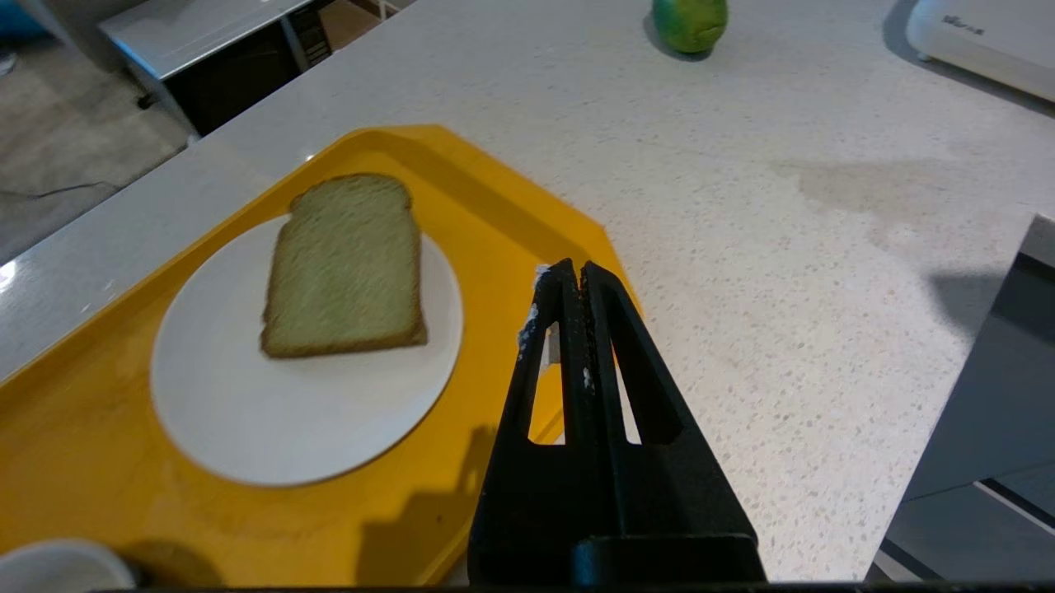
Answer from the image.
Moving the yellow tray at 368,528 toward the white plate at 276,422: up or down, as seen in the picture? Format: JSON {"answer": "up"}
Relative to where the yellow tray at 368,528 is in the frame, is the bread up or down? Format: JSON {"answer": "up"}
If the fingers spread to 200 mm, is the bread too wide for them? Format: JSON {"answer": false}
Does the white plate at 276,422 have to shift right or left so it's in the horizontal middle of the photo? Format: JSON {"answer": "right"}
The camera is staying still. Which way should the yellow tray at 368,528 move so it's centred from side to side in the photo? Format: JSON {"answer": "right"}
